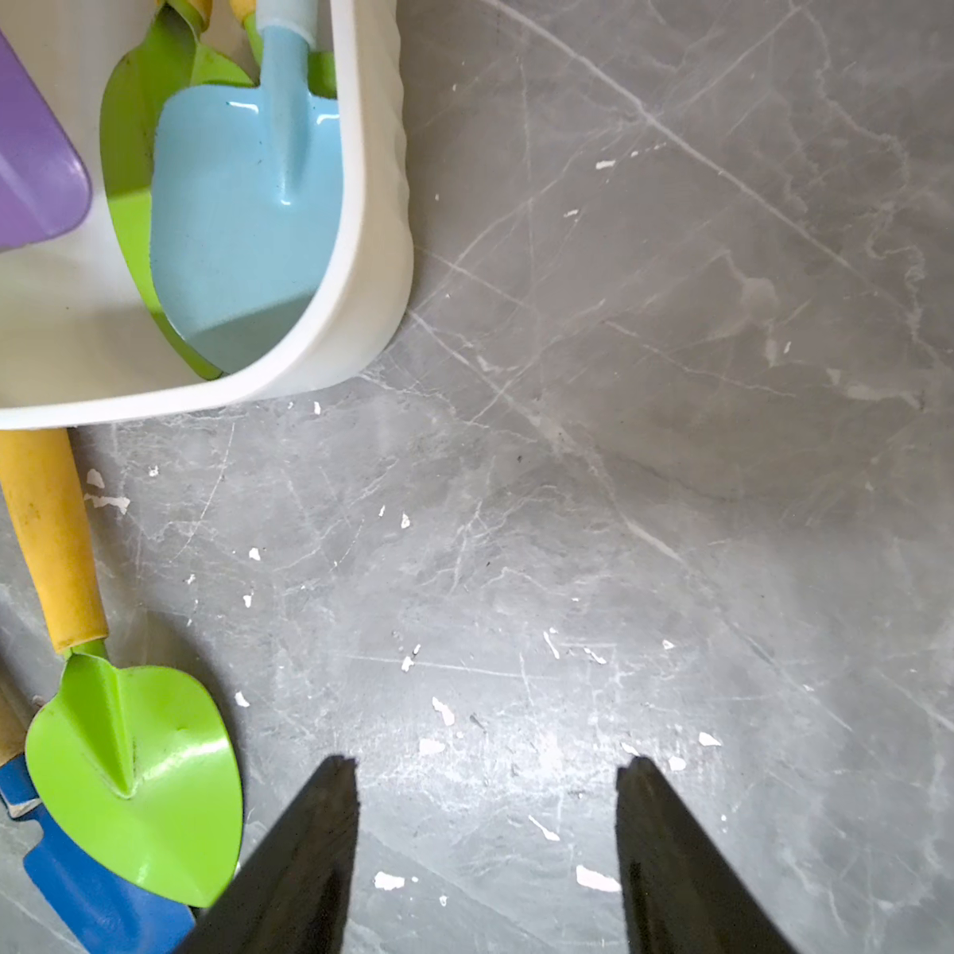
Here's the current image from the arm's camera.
Right now, the white glossy rectangular storage box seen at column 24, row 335 is 210 millimetres from the gripper tips.
Along the gripper's pointing direction, the light blue shovel lies ahead of the fingertips by 141 millimetres.
Compared with the fingertips, the light blue shovel sits off to the side by 78 millimetres left.
